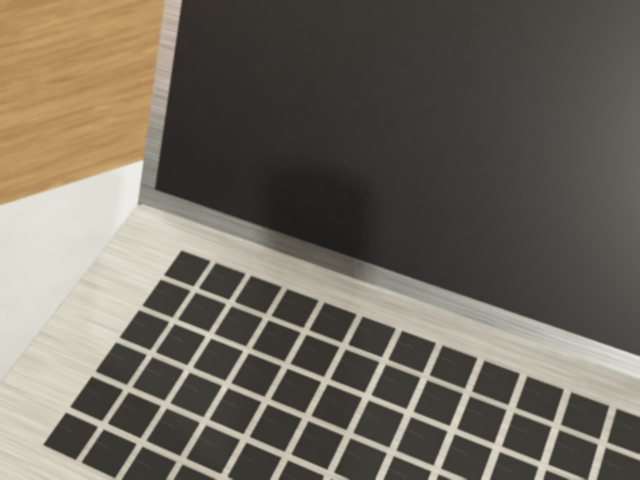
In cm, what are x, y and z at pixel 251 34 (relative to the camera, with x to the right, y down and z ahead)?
(-3.1, -9.3, 39.5)

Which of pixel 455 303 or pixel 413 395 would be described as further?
pixel 455 303

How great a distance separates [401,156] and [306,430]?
0.125 metres

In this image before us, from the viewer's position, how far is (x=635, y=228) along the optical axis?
1.163 feet

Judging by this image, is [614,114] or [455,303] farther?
[455,303]

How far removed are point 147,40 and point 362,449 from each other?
141.4 cm

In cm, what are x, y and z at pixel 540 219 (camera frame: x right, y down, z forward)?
(9.3, -0.9, 36.8)

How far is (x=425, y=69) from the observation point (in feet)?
1.213

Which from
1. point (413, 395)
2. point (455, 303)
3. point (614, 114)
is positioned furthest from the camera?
point (455, 303)

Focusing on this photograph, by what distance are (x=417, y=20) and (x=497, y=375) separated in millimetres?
154

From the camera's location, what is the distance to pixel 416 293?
0.399 meters

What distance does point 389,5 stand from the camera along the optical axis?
14.50 inches

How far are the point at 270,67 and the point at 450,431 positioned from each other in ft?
0.584

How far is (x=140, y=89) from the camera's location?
61.35 inches

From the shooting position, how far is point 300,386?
0.372m

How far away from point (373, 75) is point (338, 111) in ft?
0.075

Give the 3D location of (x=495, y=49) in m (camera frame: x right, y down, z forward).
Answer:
(0.072, -0.078, 0.357)

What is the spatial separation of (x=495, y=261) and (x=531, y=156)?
1.92 inches

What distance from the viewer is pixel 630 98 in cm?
34.2

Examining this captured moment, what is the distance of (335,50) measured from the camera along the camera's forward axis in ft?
1.255

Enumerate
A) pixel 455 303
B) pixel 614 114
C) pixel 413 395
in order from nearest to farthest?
pixel 614 114, pixel 413 395, pixel 455 303

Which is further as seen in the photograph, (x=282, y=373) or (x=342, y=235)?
(x=342, y=235)

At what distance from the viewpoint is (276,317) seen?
396 millimetres
